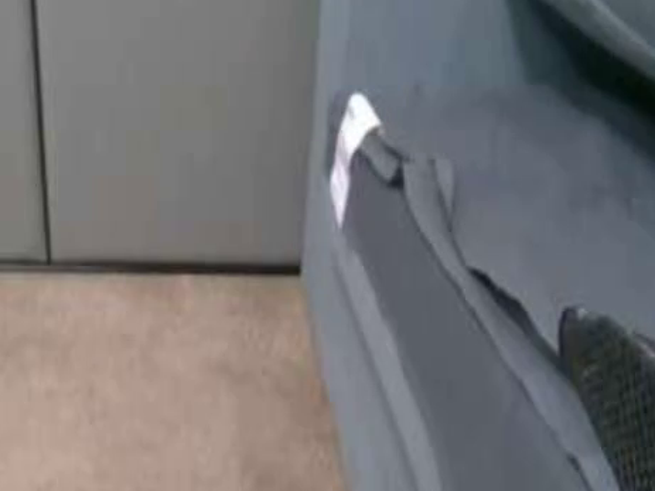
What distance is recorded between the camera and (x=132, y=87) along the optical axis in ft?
3.187

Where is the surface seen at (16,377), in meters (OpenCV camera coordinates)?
(-0.387, 0.122, 0.802)

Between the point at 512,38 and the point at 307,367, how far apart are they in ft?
1.245

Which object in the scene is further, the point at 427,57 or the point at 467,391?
the point at 427,57

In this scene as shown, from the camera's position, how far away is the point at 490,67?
0.849 meters

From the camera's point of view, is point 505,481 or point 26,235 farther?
point 26,235

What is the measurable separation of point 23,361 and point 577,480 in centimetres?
71.8

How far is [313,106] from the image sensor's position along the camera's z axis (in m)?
1.021

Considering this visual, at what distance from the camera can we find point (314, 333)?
3.062 ft

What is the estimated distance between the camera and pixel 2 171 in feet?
3.218

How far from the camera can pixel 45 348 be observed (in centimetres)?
86.0

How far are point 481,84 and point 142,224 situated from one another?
0.507 m

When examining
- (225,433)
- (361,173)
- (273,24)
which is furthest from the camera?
(273,24)

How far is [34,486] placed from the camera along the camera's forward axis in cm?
66.4

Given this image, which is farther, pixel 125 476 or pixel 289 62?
pixel 289 62

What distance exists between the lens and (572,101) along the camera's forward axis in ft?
2.608

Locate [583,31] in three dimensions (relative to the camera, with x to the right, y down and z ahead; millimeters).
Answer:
(255, -162, 784)

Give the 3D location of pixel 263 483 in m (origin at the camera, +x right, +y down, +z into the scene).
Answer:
(-0.069, 0.192, 0.731)

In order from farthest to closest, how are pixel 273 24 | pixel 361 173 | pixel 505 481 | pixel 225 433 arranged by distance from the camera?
pixel 273 24, pixel 225 433, pixel 361 173, pixel 505 481

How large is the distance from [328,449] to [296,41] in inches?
17.17

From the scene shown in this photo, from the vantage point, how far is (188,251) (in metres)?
1.069

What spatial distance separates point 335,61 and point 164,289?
36.6 cm

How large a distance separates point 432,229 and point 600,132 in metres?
0.311
